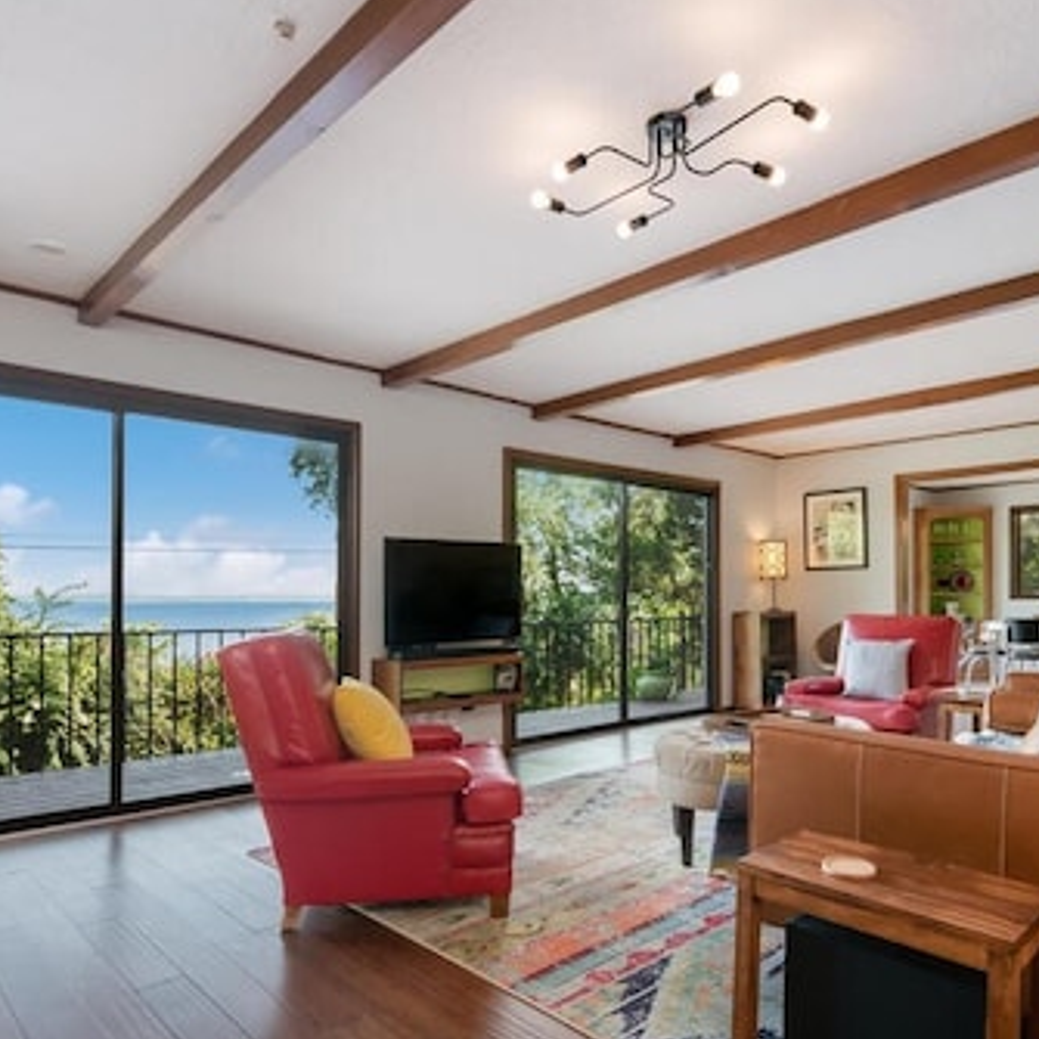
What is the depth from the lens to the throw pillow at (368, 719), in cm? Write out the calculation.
Edges: (343, 678), (400, 760)
True span parallel to the image plane ≈ 35.0 cm
Span in pixels = √((400 - 343)² + (760 - 678)²) = 100 px
Focal length ≈ 800 px
Distance = focal length · true span / span in pixels = 800 · 35.0 / 100 = 280.0 cm
